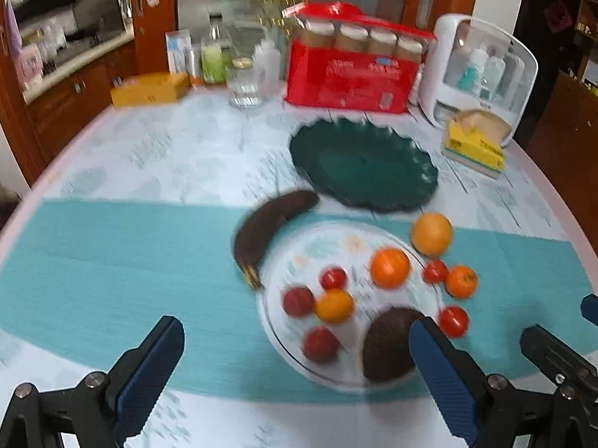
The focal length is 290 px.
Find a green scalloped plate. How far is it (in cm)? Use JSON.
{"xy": [361, 164], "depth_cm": 43.9}
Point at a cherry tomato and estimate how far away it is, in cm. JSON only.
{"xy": [453, 319], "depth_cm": 25.3}
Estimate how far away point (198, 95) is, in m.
0.60
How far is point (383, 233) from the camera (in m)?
0.35
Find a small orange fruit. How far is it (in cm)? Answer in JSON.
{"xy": [390, 264], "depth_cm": 28.2}
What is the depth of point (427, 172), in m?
0.42
